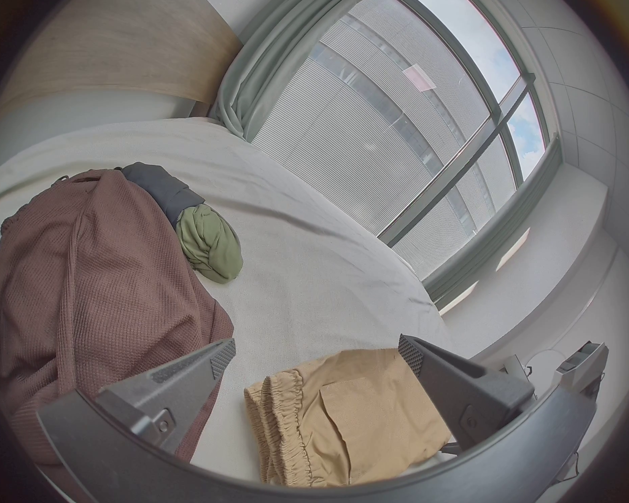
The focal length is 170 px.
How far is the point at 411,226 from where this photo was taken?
133.3cm

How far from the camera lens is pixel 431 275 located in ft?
5.254

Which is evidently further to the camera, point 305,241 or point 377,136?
point 377,136

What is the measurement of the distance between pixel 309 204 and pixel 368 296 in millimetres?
458

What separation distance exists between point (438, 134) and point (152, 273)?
170.4cm

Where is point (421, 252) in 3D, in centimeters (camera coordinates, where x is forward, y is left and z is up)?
(149.6, -101.6, -1.1)

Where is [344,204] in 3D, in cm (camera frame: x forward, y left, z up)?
(132.0, -23.7, 36.5)

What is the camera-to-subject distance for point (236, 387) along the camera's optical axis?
0.493 feet

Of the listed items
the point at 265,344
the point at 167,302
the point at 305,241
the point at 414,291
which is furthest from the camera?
the point at 414,291

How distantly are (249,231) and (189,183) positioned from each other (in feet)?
0.566

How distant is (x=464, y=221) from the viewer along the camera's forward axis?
1.318 m

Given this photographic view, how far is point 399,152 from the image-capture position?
3.622 feet

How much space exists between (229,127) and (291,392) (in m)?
1.132

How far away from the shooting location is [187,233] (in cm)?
20.5

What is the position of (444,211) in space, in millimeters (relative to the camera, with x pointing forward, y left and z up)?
(1269, -1124, 347)

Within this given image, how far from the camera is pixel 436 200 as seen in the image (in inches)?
46.93

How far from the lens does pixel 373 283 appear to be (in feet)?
1.939

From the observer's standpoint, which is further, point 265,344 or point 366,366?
point 366,366

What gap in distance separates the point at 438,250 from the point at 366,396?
172.0 cm

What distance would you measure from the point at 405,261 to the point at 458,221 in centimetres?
63.8

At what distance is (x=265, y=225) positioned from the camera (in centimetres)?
40.7

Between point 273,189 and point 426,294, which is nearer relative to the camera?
point 273,189

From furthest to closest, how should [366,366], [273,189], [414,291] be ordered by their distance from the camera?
[414,291]
[273,189]
[366,366]
